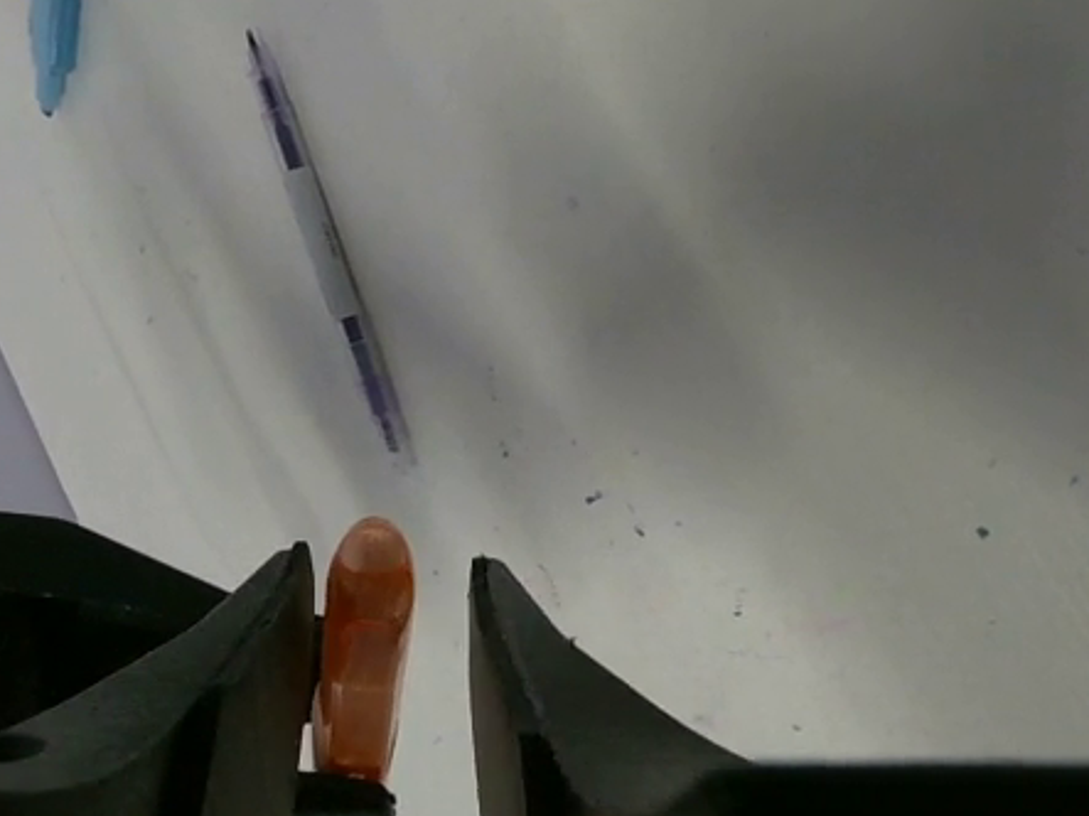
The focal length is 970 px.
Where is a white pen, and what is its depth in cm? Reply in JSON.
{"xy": [315, 222], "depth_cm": 30.2}
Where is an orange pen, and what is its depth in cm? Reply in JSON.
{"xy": [369, 596], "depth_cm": 13.5}
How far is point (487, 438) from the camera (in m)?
0.28
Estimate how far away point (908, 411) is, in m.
0.17
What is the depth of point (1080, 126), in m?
0.14
